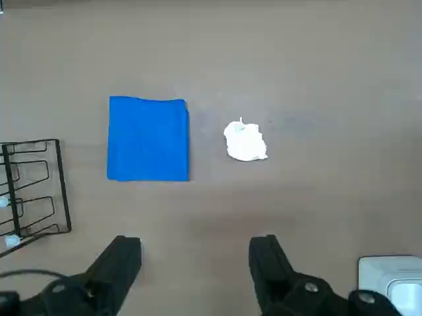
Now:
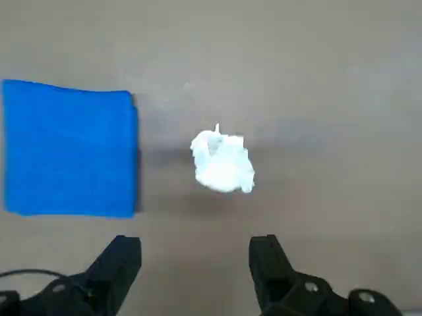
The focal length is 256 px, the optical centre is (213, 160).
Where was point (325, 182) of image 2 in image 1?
[318, 153]
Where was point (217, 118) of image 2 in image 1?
[240, 113]
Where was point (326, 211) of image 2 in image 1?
[322, 175]
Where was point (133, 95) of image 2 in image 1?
[186, 102]
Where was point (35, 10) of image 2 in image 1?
[127, 55]
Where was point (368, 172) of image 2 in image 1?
[350, 145]
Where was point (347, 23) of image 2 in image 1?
[323, 45]
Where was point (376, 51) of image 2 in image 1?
[345, 62]
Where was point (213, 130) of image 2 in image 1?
[238, 121]
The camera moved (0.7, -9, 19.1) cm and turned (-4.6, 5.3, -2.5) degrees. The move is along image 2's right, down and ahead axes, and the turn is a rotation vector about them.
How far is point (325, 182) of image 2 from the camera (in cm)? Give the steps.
In image 1: (318, 153)
Lens distortion: small
Corrected for the turn = (318, 153) rotated by (4.6, -5.3, 2.5) degrees = (292, 137)
Shift in y = 137 - 182 = -45 px
Pixels from centre = 137 - 160 = -23 px
Depth = (focal length * move down - pixels from centre * move ahead) / shift = (256 * (-9) - (-23) * 19.1) / (-45) = (-2304 - (-439.3)) / (-45) = -1864.7 / (-45) = 41.4 cm
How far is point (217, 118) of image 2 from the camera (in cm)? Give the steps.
In image 1: (240, 113)
Lens distortion: small
Corrected for the turn = (240, 113) rotated by (4.6, -5.3, 2.5) degrees = (219, 92)
Shift in y = 92 - 118 = -26 px
Pixels from centre = 92 - 160 = -68 px
Depth = (focal length * move down - pixels from centre * move ahead) / shift = (256 * (-9) - (-68) * 19.1) / (-26) = (-2304 - (-1298.8)) / (-26) = -1005.2 / (-26) = 38.7 cm
